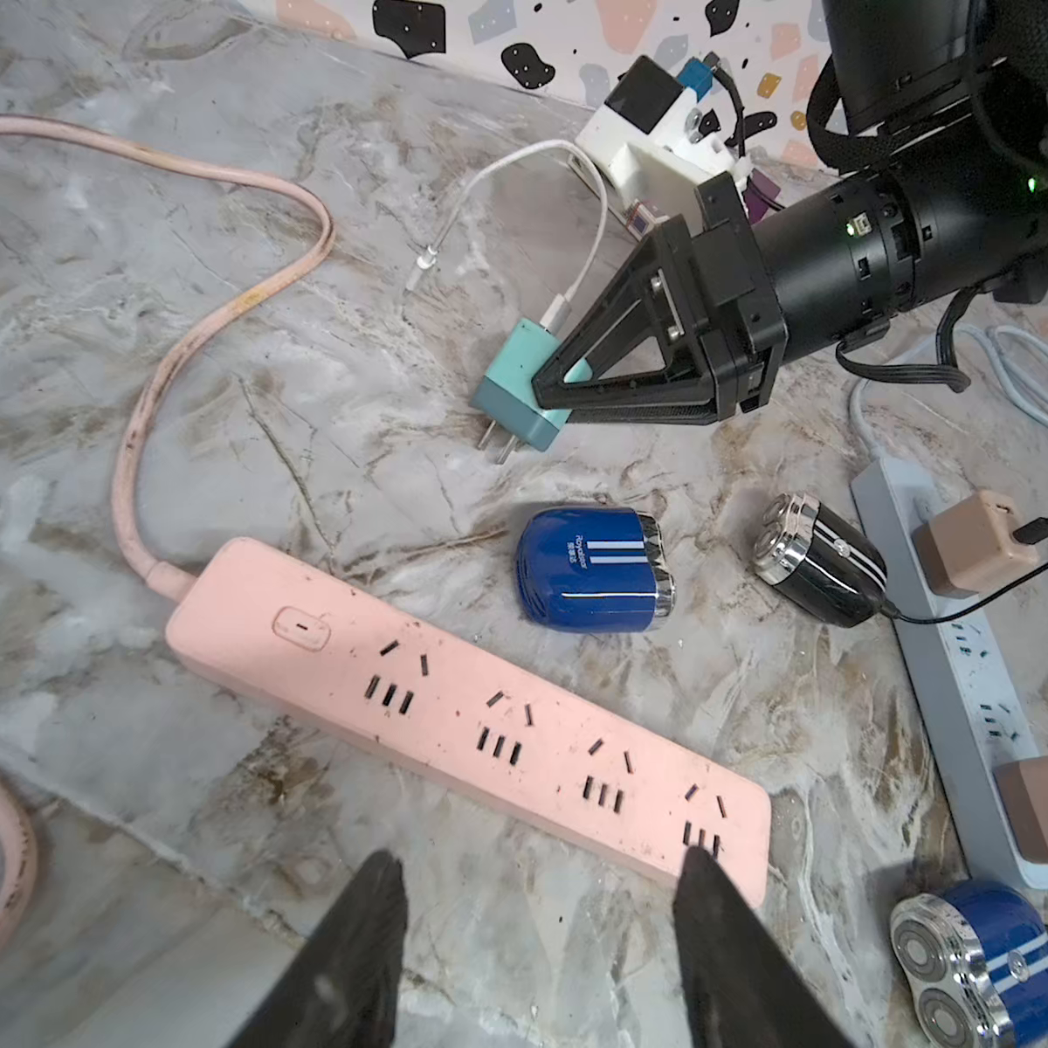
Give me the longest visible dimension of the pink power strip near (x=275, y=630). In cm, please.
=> 22.4 cm
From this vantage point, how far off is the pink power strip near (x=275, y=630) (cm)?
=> 19.5 cm
